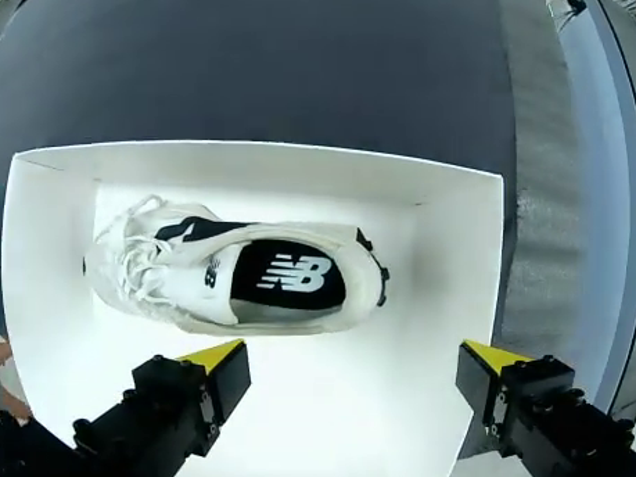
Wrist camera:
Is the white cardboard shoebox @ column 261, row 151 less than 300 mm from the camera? Yes
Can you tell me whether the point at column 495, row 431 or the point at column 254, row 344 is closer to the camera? point at column 495, row 431
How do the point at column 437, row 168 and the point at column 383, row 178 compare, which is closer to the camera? point at column 437, row 168
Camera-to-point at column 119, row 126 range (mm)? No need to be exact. 280
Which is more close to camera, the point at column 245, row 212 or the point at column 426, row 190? point at column 426, row 190
